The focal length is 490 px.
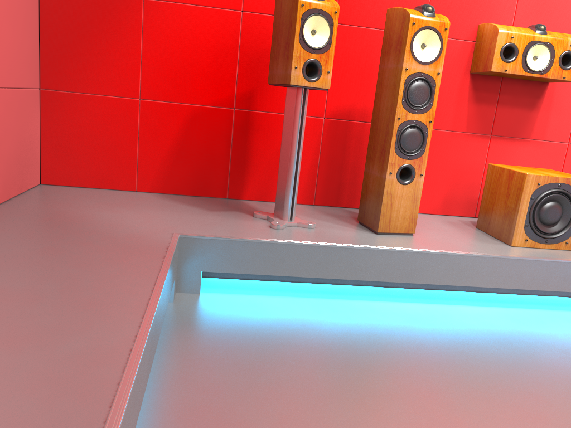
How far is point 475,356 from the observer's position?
178 cm

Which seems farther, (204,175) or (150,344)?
(204,175)

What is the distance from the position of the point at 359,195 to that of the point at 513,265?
952 millimetres

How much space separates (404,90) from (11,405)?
1.90m

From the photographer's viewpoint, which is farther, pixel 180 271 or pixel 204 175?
pixel 204 175

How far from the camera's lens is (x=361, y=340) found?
1.81 metres

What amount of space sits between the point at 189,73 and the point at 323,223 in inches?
41.8

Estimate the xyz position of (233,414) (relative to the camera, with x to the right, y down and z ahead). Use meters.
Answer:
(-0.14, 0.53, 1.32)

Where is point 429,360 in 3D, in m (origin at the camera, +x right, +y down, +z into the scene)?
(0.50, 0.51, 1.72)

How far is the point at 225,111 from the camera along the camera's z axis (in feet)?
8.80

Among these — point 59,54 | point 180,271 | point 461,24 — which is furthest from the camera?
point 461,24

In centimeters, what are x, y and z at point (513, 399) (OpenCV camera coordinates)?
(70, 58, 153)

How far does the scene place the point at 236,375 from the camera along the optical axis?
1503mm

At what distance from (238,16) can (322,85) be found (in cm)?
72

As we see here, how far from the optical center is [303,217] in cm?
255

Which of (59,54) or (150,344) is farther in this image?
(59,54)

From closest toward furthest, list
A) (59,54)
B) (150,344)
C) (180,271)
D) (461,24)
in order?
(150,344) < (180,271) < (59,54) < (461,24)

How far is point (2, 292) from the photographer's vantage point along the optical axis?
132cm

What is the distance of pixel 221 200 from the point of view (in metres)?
2.74

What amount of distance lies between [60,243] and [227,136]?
3.92 ft

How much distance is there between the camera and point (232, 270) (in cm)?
207

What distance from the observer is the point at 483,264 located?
220 centimetres

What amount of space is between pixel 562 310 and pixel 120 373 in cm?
211
